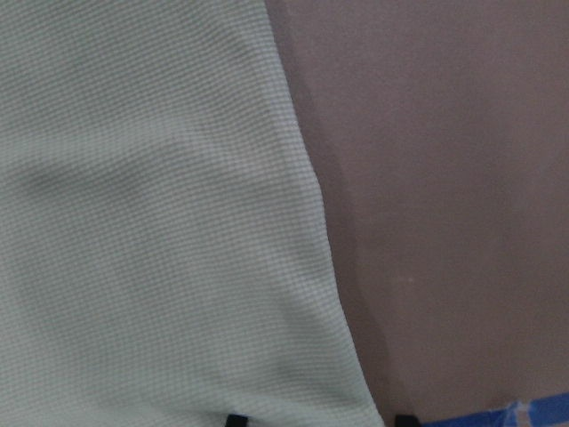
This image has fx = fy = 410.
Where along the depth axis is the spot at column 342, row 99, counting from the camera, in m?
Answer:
The camera is 0.141 metres from the spot at column 342, row 99.
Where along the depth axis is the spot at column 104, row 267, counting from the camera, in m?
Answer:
The camera is 0.143 metres from the spot at column 104, row 267.
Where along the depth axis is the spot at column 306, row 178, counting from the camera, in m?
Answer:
The camera is 0.133 metres from the spot at column 306, row 178.
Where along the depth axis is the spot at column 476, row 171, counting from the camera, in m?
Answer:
The camera is 0.139 metres from the spot at column 476, row 171.
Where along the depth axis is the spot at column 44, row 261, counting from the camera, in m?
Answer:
The camera is 0.145 metres from the spot at column 44, row 261.
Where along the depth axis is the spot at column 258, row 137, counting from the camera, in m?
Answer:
The camera is 0.135 metres from the spot at column 258, row 137.
